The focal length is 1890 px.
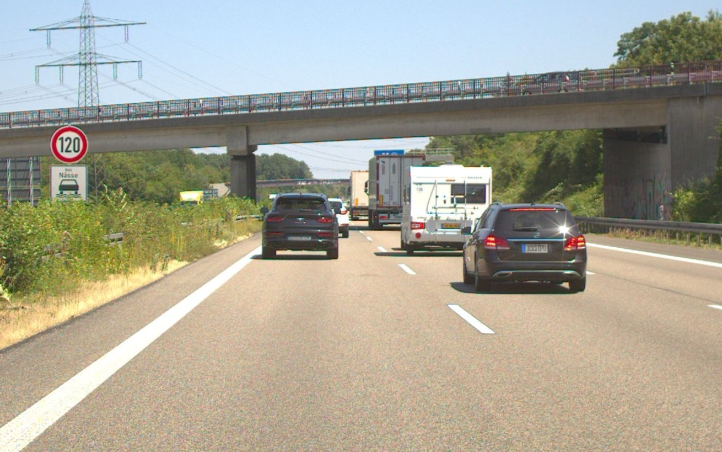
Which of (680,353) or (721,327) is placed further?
(721,327)

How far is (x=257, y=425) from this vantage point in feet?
41.8

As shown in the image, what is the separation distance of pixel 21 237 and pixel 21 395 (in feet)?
42.9

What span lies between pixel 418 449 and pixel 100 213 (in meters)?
26.7

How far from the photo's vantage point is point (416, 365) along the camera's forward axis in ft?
57.4

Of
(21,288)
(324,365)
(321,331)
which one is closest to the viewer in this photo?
(324,365)

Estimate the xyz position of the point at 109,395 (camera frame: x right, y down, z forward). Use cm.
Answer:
(-195, 130, 1460)

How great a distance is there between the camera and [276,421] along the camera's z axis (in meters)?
12.9

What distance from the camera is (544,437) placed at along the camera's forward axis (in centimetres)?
1223

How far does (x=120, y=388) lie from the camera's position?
49.5ft

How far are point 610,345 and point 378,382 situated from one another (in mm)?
4820

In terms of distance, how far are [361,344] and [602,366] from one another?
3.17 m

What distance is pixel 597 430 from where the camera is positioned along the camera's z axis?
12669mm

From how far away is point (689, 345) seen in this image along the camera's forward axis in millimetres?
19830

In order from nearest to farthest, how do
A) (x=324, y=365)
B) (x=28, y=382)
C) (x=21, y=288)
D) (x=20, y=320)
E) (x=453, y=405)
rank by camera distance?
(x=453, y=405) < (x=28, y=382) < (x=324, y=365) < (x=20, y=320) < (x=21, y=288)

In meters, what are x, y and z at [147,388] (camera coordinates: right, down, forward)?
(-1.71, 1.29, 15.10)

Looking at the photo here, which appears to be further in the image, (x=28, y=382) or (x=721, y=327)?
(x=721, y=327)

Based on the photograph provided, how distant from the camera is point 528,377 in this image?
53.7 ft

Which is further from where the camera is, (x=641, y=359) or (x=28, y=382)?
(x=641, y=359)

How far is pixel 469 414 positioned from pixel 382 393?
158cm

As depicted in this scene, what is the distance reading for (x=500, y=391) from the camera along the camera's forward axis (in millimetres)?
15063

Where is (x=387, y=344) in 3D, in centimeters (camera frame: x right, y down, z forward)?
(28, 123, 1983)

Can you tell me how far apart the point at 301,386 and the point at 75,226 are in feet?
64.4
